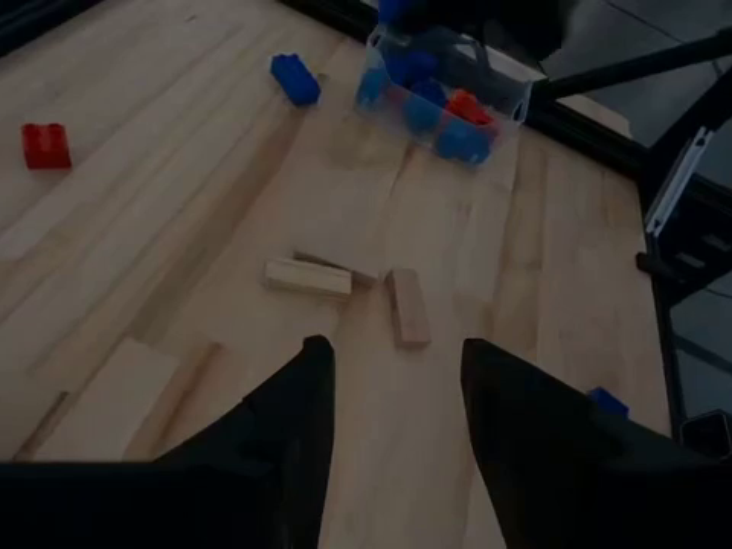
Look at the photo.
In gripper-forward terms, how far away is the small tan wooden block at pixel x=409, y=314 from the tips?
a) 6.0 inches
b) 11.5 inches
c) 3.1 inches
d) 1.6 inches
b
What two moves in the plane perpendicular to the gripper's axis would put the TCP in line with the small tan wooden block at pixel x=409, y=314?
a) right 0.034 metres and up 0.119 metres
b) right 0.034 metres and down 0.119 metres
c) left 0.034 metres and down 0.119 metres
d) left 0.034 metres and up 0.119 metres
b
